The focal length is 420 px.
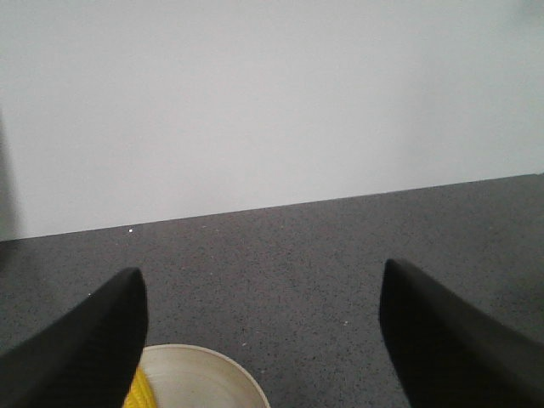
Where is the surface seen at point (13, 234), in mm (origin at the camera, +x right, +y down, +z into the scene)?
(-374, 70, 638)

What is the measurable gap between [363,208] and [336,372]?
0.302 meters

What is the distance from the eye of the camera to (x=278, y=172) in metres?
0.654

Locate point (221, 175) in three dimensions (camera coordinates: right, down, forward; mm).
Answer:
(-61, -18, 641)

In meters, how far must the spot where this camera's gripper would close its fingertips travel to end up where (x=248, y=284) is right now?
0.380

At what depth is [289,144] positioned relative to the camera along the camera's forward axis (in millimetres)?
637

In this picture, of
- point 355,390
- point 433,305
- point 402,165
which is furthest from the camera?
point 402,165

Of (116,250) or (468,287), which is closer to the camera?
(468,287)

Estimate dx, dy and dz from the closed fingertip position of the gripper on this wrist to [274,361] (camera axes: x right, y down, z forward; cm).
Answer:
(1.2, 13.1, 27.0)

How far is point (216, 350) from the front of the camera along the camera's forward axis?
407mm

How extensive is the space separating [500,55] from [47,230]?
0.726 meters

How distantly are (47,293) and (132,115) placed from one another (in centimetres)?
25.4

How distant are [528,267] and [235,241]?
1.175ft

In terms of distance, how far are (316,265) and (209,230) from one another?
0.169m

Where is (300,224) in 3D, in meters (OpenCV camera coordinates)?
(0.056, 0.054, 0.602)

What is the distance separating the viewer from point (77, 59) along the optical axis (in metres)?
0.545

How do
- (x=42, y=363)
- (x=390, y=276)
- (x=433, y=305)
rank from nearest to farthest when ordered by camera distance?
(x=42, y=363)
(x=433, y=305)
(x=390, y=276)

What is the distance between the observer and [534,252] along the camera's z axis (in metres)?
0.520

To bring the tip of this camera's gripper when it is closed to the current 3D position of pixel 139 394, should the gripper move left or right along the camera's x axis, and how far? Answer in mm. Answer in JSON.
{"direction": "left", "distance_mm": 98}

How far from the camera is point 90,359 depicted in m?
0.083

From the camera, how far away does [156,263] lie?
0.541 meters

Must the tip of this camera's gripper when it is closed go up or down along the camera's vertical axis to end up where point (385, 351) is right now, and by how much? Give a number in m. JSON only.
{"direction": "down", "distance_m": 0.123}

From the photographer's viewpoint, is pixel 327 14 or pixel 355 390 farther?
pixel 327 14

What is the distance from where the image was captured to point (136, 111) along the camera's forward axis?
58.4 cm

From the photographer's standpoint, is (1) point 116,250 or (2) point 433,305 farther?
(1) point 116,250

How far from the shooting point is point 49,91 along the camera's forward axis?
1.826ft
